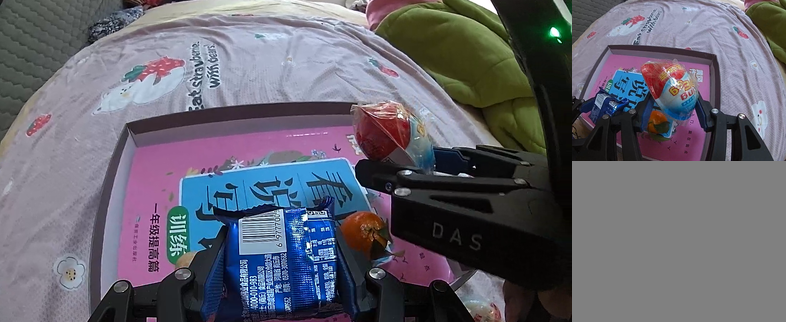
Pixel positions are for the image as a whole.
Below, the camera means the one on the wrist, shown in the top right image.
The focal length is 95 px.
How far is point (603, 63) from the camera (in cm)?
21.8
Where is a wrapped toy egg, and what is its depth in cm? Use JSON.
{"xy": [670, 87], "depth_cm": 8.3}
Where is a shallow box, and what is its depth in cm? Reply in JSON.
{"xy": [715, 77], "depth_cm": 17.4}
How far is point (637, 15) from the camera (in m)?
0.382
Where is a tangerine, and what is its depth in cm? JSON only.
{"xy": [657, 121], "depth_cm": 12.1}
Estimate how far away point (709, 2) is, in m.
0.452
